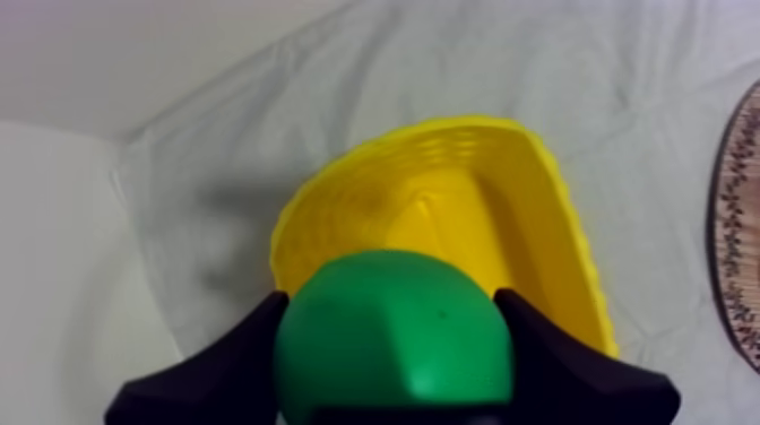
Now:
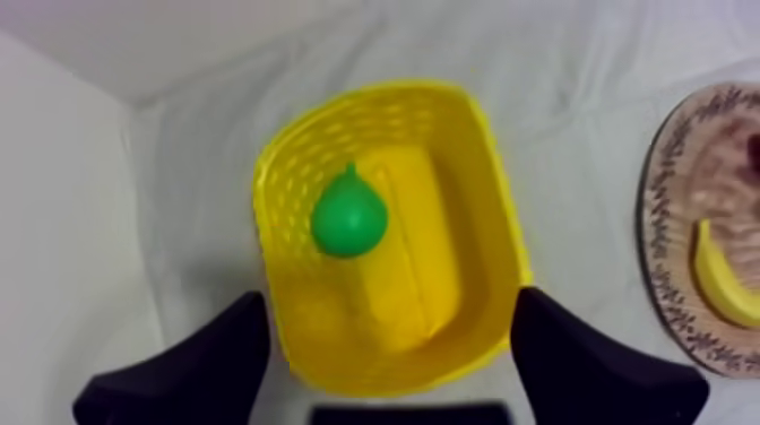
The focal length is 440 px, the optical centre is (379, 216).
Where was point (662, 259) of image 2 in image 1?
[734, 276]
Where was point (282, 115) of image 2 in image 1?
[290, 139]
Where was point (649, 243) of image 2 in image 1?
[721, 260]
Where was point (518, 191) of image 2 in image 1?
[580, 212]
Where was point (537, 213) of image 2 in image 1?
[602, 235]
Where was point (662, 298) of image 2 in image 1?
[733, 319]
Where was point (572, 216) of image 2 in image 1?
[640, 236]
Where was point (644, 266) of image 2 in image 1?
[715, 283]
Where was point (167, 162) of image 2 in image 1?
[168, 203]
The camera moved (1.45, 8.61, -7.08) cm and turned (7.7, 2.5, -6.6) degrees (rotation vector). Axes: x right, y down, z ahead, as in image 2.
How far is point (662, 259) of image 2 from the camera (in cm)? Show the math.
Same point in image 1: (734, 276)
Lens distortion: too large to triangulate
Depth ≈ 36.2 cm
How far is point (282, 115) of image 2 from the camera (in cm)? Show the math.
Same point in image 1: (290, 139)
Lens distortion: small
Corrected for the turn = (290, 139) rotated by (-7.7, -2.5, 6.6) degrees = (277, 188)
Shift in y = 188 - 115 = 73 px
Pixels from centre = 188 - 216 = -28 px
Depth = (focal length * move down - pixels from centre * move ahead) / shift = (440 * 8.61 - (-28) * (-7.08)) / 73 = (3788.4 - 198.24) / 73 = 3590.16 / 73 = 49.2 cm
